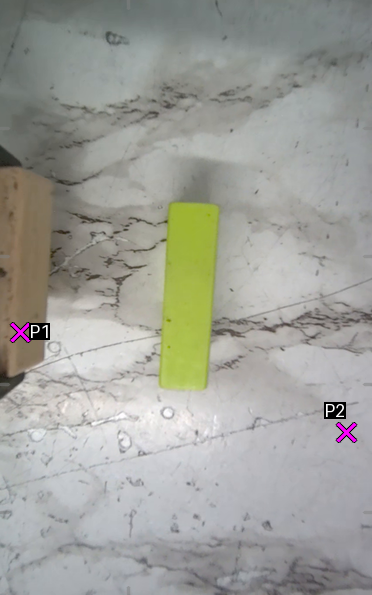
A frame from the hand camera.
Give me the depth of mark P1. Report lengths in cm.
8.5
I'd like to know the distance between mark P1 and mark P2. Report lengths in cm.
12.8
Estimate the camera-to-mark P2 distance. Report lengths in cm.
13.4
